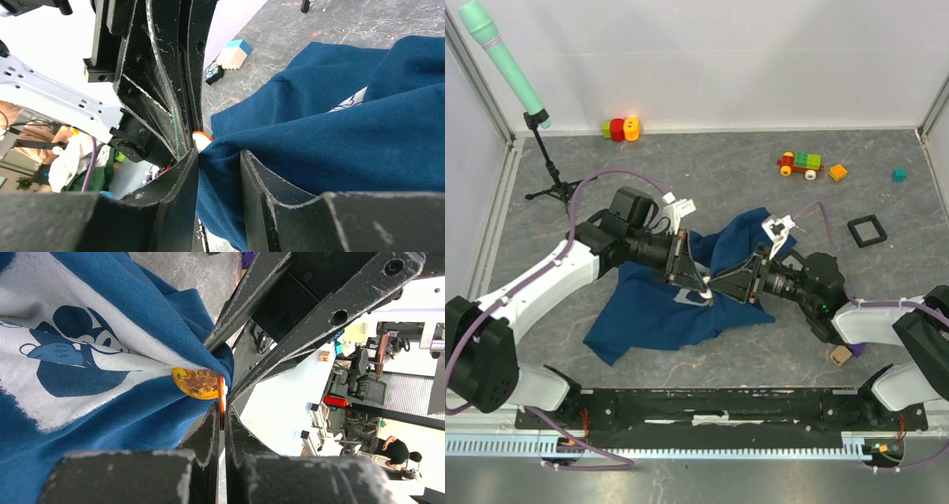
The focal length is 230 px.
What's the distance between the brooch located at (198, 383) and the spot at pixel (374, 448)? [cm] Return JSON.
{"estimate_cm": 583.5}
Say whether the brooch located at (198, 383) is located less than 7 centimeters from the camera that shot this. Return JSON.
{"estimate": false}
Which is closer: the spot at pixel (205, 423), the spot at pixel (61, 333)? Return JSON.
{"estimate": "spot at pixel (205, 423)"}
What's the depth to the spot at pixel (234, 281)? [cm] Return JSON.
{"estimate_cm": 38.9}
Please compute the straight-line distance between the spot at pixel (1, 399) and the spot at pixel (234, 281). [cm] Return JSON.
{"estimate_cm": 34.1}
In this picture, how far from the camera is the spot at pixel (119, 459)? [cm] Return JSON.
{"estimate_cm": 3.2}
